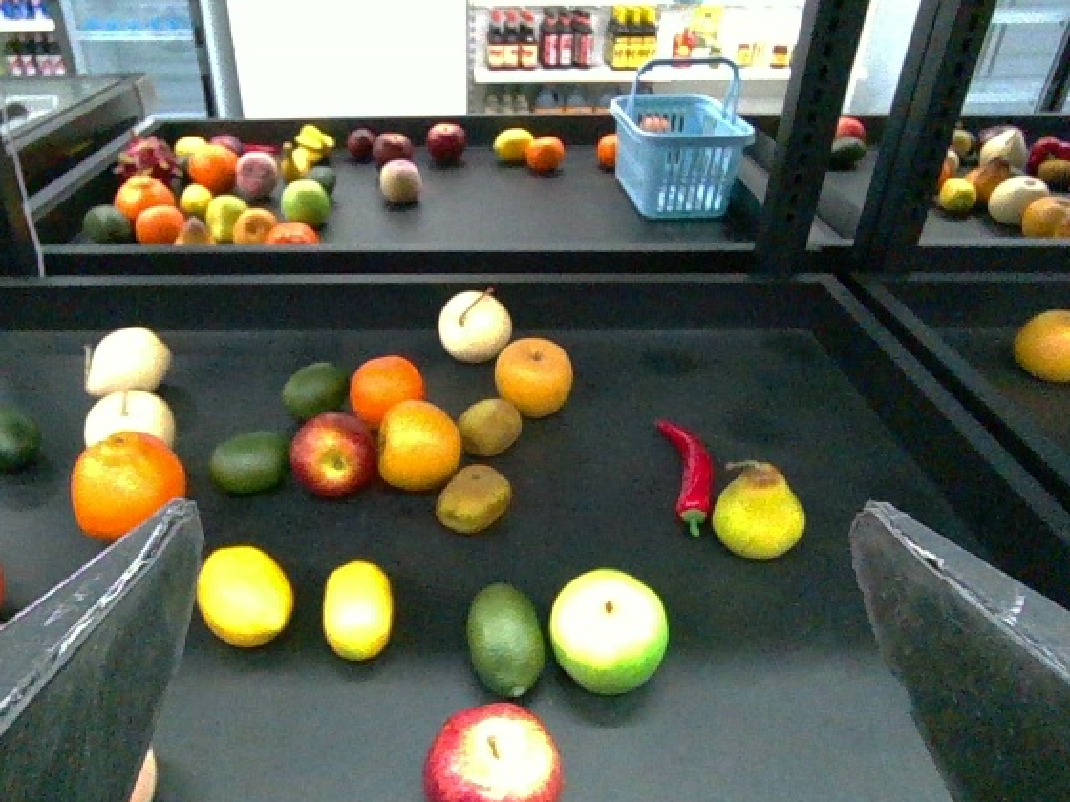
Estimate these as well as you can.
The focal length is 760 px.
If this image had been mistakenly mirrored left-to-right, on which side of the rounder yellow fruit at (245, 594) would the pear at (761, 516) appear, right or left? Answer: left
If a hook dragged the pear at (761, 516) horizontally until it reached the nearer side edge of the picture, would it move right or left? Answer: right
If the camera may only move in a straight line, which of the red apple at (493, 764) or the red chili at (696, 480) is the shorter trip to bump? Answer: the red apple
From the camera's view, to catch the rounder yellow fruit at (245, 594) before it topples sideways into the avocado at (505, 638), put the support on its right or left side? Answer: right
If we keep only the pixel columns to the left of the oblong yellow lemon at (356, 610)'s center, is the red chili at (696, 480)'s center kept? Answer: no
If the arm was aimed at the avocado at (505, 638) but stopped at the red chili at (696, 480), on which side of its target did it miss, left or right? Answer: right
